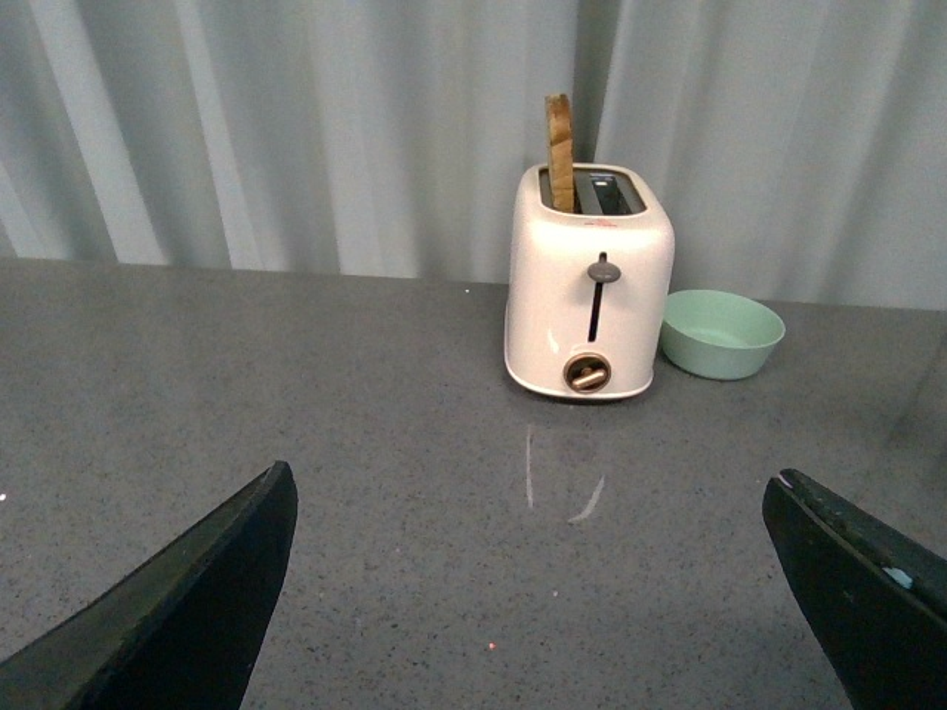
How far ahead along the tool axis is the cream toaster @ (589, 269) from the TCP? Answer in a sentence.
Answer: The fingertips would draw even with the cream toaster @ (589, 269) after a forward move of 33.7 centimetres.
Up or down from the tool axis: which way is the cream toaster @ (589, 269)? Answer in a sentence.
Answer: In the gripper's frame, pointing straight at the cream toaster @ (589, 269) requires the gripper to move down.
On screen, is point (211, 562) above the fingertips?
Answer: No.
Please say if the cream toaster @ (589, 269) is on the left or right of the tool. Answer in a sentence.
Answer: To center on the cream toaster @ (589, 269), the arm must translate right.
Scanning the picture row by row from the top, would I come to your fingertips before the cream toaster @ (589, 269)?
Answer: No.
